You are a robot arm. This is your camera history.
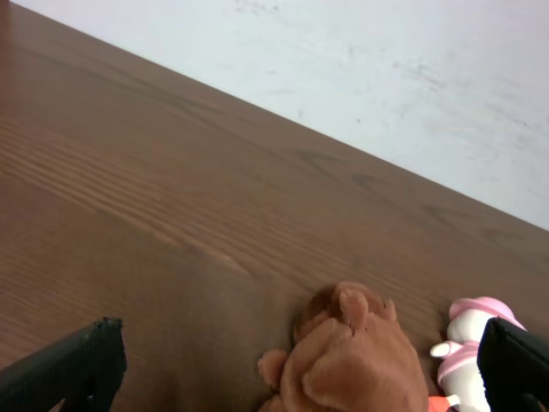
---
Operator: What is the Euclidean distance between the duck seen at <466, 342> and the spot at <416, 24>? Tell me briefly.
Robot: Estimated: 40.9 centimetres.
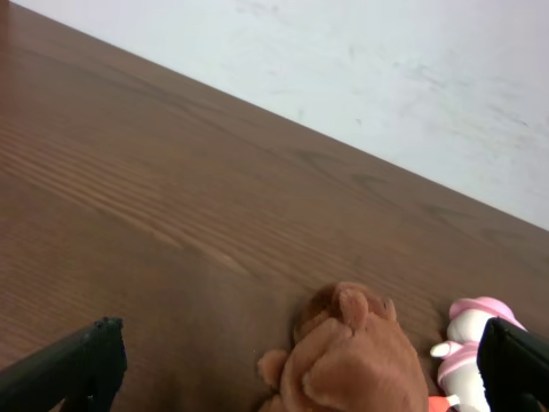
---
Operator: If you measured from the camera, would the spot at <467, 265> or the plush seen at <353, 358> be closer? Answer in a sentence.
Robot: The plush seen at <353, 358> is closest.
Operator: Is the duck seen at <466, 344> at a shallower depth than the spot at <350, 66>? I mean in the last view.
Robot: yes
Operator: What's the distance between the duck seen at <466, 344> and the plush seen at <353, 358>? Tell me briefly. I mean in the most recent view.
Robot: About 15.9 centimetres, straight-line.
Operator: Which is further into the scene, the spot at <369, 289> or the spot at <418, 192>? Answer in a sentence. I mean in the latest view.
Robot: That's the spot at <418, 192>.
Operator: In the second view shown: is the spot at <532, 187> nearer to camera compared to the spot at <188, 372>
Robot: no
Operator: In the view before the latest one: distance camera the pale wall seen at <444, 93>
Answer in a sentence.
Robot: I'd say 52.5 centimetres.
